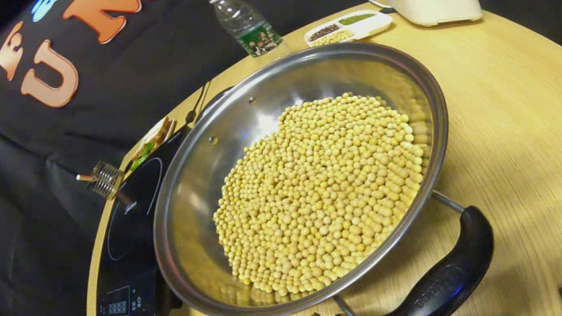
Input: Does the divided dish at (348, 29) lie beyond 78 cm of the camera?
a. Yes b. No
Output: b
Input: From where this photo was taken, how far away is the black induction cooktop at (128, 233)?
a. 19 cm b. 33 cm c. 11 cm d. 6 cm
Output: b
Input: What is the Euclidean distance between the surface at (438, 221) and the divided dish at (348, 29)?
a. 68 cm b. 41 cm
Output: b
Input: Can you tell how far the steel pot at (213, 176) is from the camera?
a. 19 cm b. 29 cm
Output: b
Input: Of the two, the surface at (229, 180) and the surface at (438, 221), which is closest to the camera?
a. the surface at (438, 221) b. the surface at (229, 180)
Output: a
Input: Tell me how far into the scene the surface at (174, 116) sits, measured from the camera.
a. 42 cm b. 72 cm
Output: b
